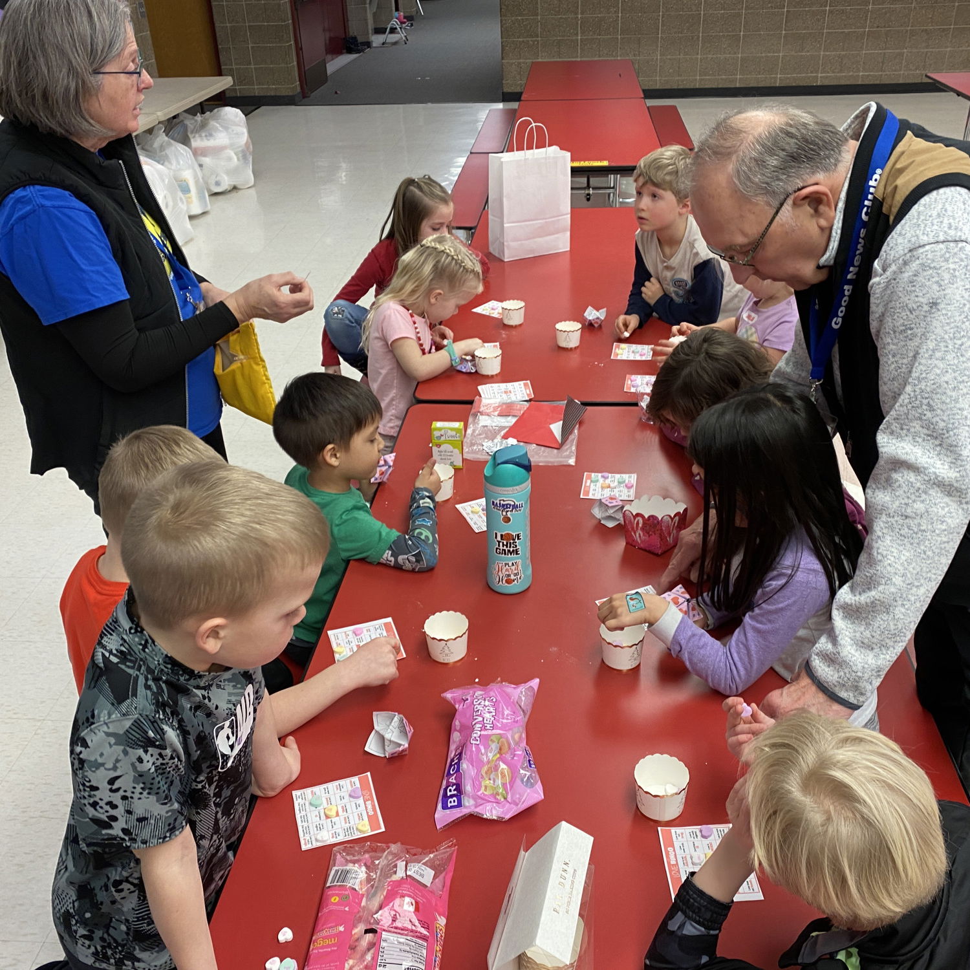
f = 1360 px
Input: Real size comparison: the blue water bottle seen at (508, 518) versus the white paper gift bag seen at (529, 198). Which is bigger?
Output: The white paper gift bag
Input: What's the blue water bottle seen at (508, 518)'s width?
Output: About 0.07 m
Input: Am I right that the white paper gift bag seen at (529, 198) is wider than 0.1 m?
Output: Yes
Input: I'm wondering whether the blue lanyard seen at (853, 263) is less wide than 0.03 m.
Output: Yes
